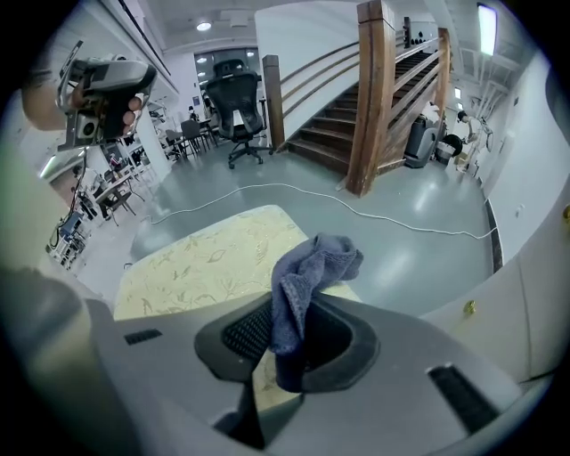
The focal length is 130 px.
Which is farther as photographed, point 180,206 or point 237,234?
point 180,206

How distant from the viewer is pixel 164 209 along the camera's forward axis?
1.066 m

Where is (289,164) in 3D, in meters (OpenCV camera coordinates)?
(0.013, -0.704, 1.442)

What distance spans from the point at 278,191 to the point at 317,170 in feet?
1.713

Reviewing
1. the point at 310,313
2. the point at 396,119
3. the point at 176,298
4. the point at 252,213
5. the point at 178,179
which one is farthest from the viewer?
the point at 178,179

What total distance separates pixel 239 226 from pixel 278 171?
127.3 centimetres

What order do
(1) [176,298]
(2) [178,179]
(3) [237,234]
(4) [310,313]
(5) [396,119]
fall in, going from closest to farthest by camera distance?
(4) [310,313] → (1) [176,298] → (3) [237,234] → (5) [396,119] → (2) [178,179]

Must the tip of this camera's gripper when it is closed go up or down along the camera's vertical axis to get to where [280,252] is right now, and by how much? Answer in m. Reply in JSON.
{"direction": "up", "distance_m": 0.022}

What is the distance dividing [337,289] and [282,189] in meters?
1.021

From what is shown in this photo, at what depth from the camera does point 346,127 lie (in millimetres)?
1278

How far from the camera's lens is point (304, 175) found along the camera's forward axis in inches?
48.37

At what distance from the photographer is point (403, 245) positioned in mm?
608

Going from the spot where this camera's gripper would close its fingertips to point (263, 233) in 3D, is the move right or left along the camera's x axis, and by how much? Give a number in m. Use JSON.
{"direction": "left", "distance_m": 0.028}

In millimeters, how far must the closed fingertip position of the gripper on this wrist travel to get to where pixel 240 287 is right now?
50

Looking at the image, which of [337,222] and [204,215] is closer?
[337,222]

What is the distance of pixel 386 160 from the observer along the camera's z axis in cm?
112.7

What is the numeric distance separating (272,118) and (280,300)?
1.998 meters

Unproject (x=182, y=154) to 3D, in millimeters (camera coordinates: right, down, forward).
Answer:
(-2952, -1999, 2899)

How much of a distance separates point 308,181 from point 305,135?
39.13 inches

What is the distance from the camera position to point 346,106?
1.444m

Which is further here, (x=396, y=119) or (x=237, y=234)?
(x=396, y=119)

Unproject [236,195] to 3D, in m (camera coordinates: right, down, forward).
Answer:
(-0.439, -0.262, 1.077)

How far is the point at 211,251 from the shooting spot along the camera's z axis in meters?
0.164

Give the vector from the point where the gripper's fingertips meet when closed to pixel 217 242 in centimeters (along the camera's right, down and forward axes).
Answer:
(-9.2, -3.1, 6.8)

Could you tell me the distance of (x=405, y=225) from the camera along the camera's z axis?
698 millimetres

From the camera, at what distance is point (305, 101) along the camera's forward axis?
4.896 feet

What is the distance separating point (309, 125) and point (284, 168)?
0.976m
